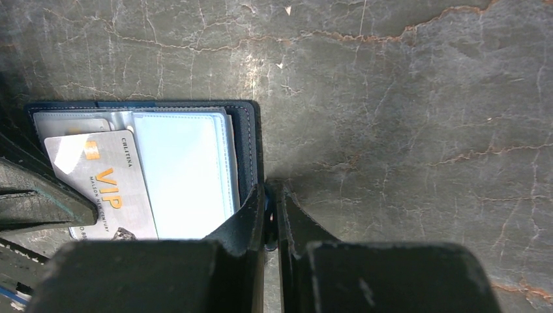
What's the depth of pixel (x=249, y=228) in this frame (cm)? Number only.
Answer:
8.7
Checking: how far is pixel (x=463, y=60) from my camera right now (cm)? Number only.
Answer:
11.2
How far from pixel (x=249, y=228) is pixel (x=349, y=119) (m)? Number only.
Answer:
0.073
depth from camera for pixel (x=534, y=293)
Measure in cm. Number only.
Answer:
13.1
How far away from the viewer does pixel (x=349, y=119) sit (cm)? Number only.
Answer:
13.1
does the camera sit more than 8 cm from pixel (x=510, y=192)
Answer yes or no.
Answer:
Yes.
